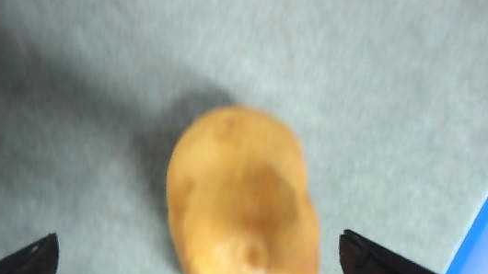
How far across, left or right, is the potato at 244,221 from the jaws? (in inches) Measured sideways from the fingers, the position of the potato at 244,221 is 0.6in to the right.
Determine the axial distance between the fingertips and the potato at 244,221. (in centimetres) The forward distance from the fingertips along the gripper's pointing direction to the potato at 244,221 is 1.6cm.
